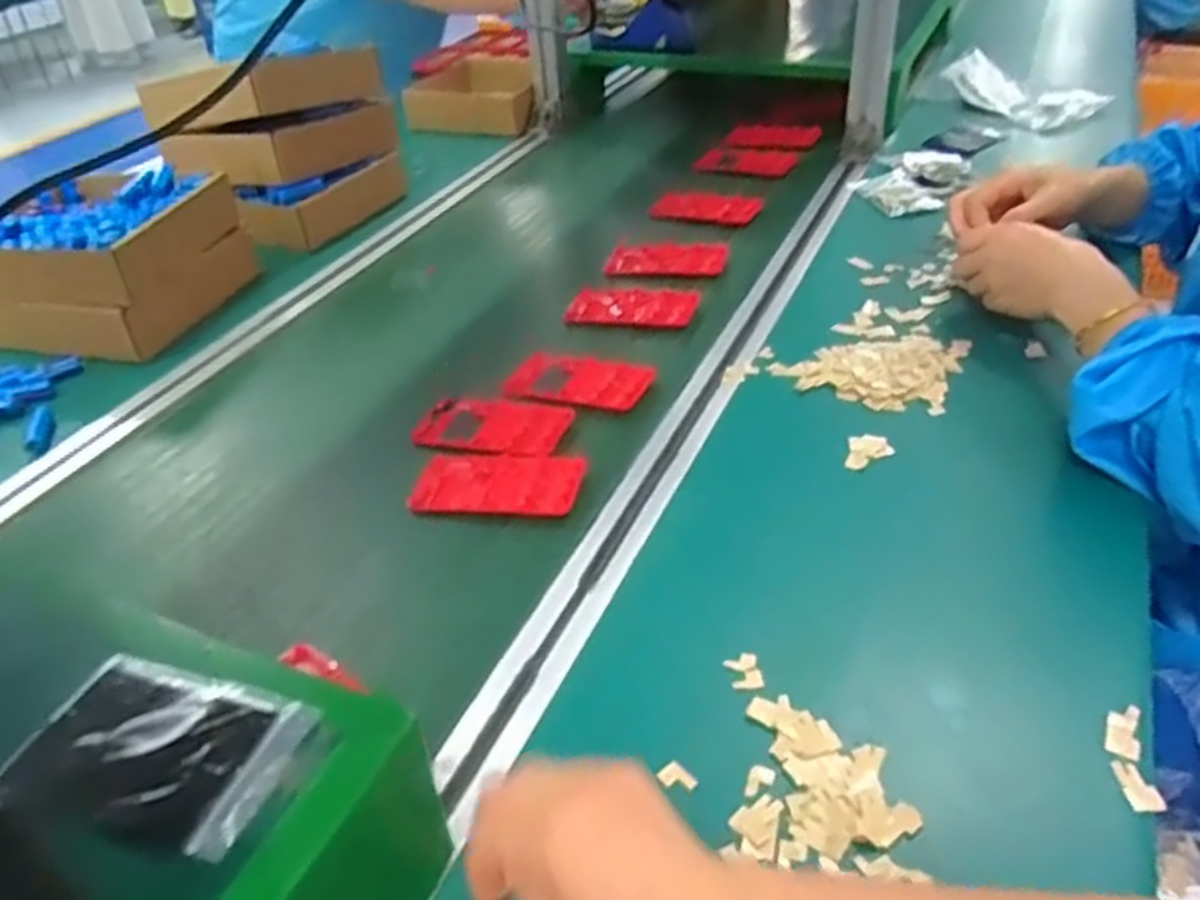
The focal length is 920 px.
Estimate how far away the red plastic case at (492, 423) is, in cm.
73.9
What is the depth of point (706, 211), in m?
1.054
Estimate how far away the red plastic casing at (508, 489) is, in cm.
68.0
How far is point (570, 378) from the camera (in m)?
0.780
